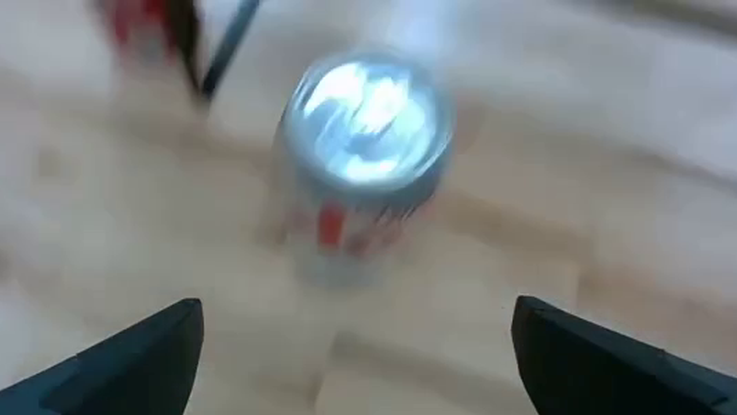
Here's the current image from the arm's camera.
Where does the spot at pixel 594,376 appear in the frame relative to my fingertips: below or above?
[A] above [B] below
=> [B] below
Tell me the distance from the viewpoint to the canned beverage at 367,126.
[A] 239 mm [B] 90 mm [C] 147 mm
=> [C] 147 mm
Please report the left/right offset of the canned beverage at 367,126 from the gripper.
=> right 4 mm
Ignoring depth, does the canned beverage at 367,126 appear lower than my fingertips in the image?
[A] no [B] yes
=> [A] no
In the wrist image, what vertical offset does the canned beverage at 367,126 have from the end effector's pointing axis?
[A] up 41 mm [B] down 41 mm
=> [A] up 41 mm
